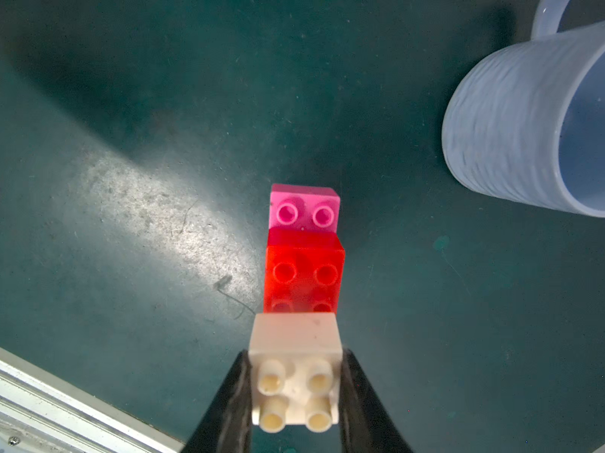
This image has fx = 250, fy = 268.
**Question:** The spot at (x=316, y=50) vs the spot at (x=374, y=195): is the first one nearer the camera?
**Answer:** yes

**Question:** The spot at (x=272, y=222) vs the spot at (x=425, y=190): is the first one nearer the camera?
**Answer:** yes

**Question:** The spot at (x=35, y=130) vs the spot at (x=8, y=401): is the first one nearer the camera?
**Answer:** yes

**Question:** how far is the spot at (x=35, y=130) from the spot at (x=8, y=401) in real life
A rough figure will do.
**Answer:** approx. 262 millimetres

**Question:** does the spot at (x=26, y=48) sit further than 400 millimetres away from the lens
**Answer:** no

